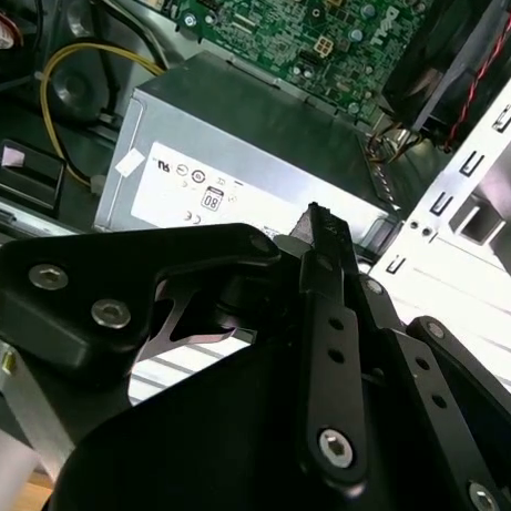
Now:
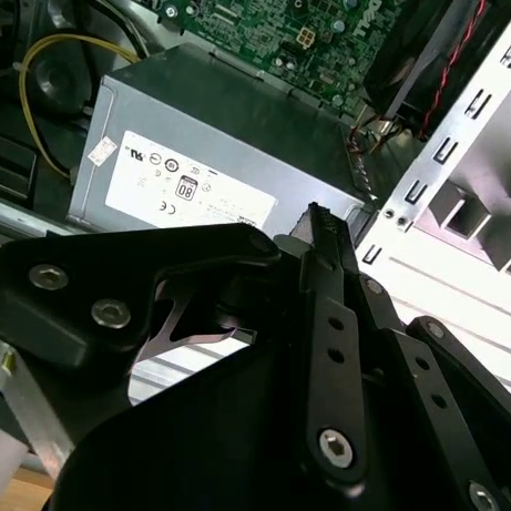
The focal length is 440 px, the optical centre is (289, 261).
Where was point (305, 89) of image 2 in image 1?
[321, 96]
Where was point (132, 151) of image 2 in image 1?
[159, 162]
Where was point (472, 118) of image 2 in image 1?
[499, 131]
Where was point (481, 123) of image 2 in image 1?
[508, 137]
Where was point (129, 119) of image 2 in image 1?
[157, 131]
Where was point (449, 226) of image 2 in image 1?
[463, 233]
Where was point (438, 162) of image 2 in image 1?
[464, 175]
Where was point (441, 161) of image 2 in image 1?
[467, 173]
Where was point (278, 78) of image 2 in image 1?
[295, 85]
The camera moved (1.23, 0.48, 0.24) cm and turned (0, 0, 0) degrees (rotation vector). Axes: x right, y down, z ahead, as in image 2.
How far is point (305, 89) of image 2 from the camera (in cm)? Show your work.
In image 1: (321, 96)
Lens distortion: small
Corrected for the turn = (321, 96) rotated by (0, 0, 0) degrees = (321, 96)
Disparity in x = 321 − 305 = 16 px
Pixels from centre = 321 − 289 = 32 px
Depth = (focal length × move right − pixels from centre × move ahead) ÷ disparity = (440 × 1.23 − 32 × 0.24) ÷ 16 = (541.2 − 7.68) ÷ 16 = 533.52 ÷ 16 = 33.3 cm
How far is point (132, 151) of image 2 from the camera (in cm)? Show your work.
In image 1: (159, 162)
Lens distortion: small
Corrected for the turn = (159, 162) rotated by (0, 0, 0) degrees = (159, 162)
Disparity in x = 159 − 132 = 27 px
Pixels from centre = 159 − 289 = -130 px
Depth = (focal length × move right − pixels from centre × move ahead) ÷ disparity = (440 × 1.23 − (-130) × 0.24) ÷ 27 = (541.2 − (-31.2)) ÷ 27 = 572.4 ÷ 27 = 21.2 cm
